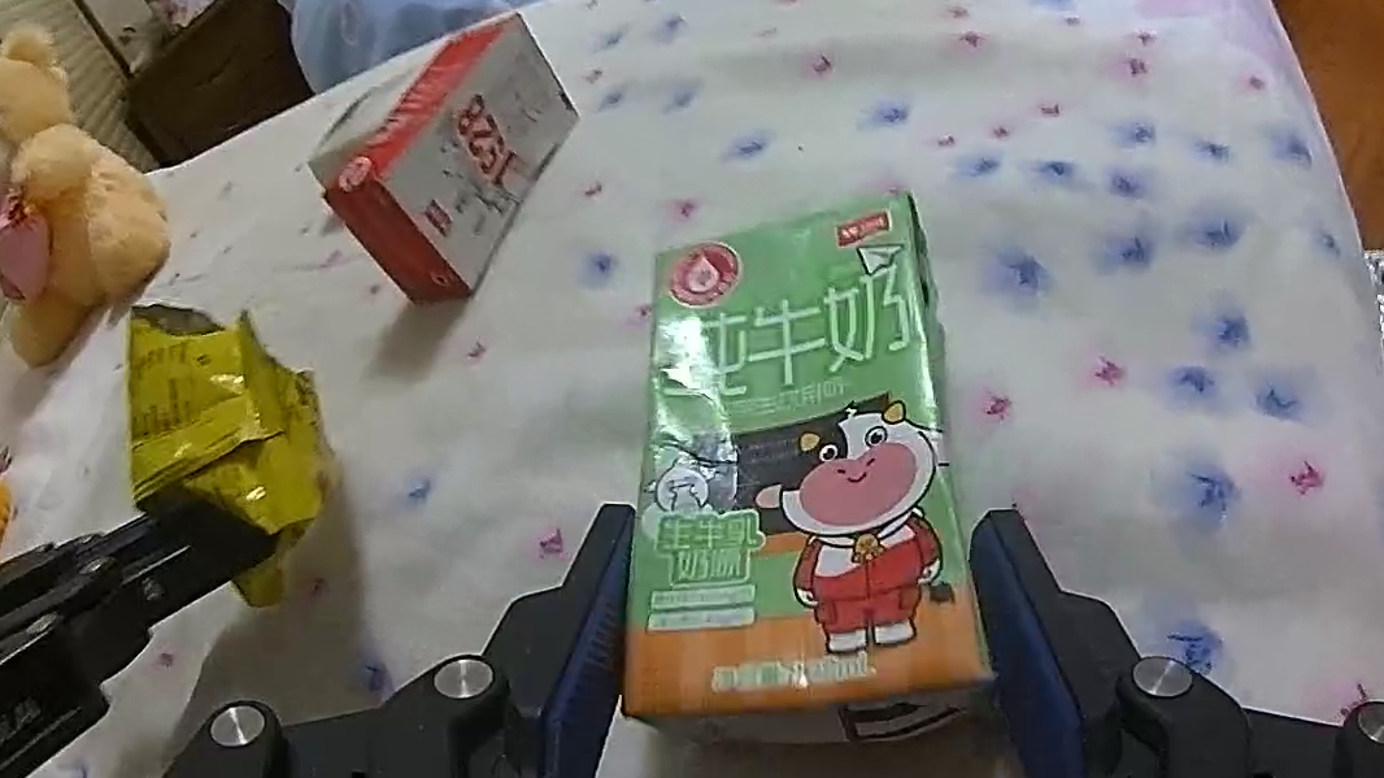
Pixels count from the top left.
(1) Find a green milk carton and give the pixel.
Solution: 804,455
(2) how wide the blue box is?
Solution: This image doesn't seem to have a blue box in it.
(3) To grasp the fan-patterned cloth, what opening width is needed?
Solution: No fan-patterned cloth in view, so I can't say.
